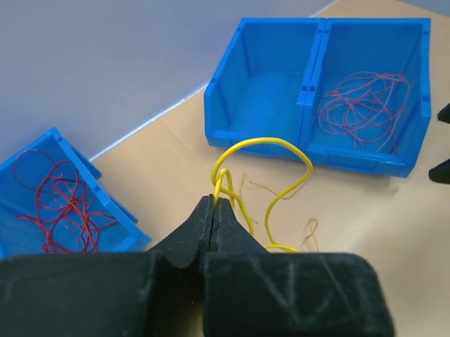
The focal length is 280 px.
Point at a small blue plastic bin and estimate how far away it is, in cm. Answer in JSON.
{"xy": [256, 89], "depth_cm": 55.7}
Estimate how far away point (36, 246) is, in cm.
41.9
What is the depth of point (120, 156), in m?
0.540
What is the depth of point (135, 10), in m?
0.426
